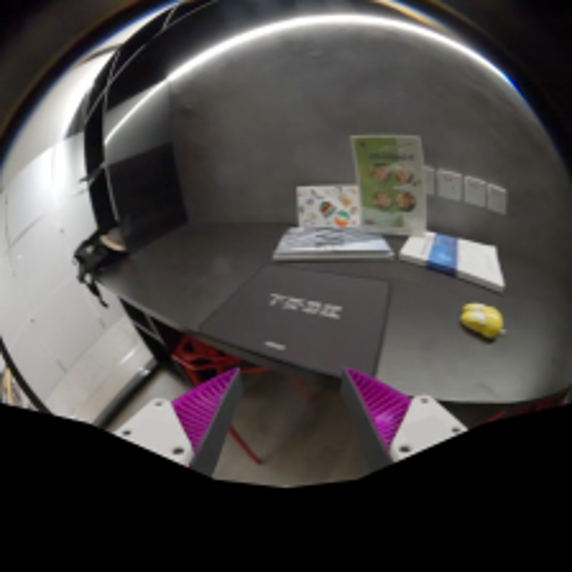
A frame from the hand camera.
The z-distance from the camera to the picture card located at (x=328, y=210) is 719 millimetres.
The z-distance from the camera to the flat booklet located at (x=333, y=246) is 582 millimetres.
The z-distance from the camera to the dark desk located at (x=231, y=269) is 558 millimetres.
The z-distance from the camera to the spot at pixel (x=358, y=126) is 555 millimetres.
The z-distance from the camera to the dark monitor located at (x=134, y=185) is 763 millimetres.
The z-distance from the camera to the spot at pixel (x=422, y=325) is 315 millimetres.
